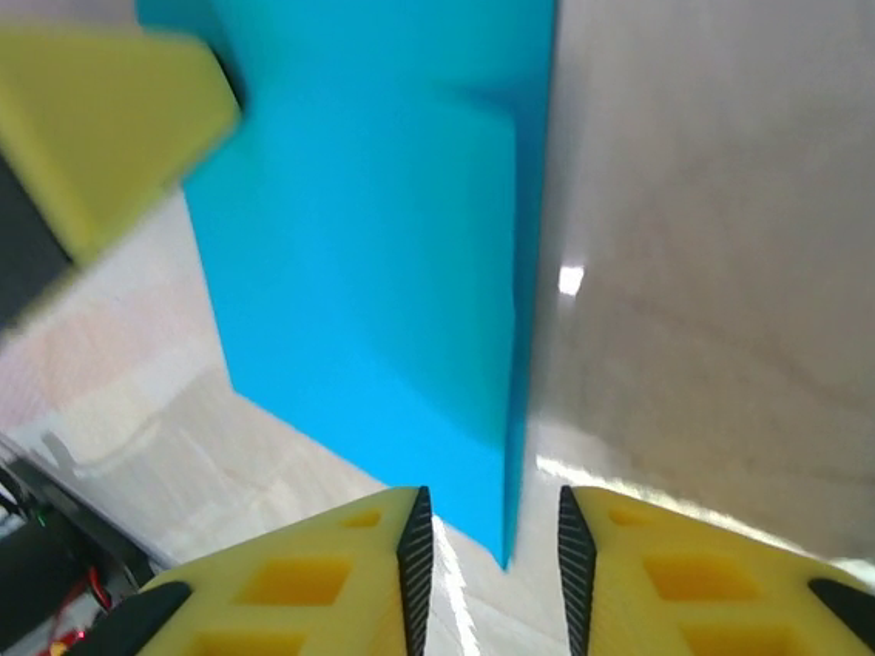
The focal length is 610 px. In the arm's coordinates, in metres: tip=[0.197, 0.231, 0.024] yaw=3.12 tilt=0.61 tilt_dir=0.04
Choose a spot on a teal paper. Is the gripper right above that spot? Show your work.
Teal paper: at (366, 212)
Where the gripper would land: (549, 452)
Error right in the picture ≈ -0.037 m
Error up in the picture ≈ 0.036 m
Picture right, in the arm's axes = (cos(yaw), sin(yaw)) = (cos(3.12), sin(3.12)) = (-1.000, 0.022)
Picture up, in the arm's axes = (-sin(yaw), cos(yaw)) = (-0.022, -1.000)
Move = error right * picture right + error up * picture up = -0.037 * (-1.000, 0.022) + 0.036 * (-0.022, -1.000) = (0.036, -0.037) m
Goal = tip + move = (0.197, 0.231) + (0.036, -0.037) = (0.233, 0.194) m
Distance to move = sqrt(0.036^2 + (-0.037)^2) = 0.052 m
Lined up (within 0.02 m)? 0.052 >= 0.02, so no
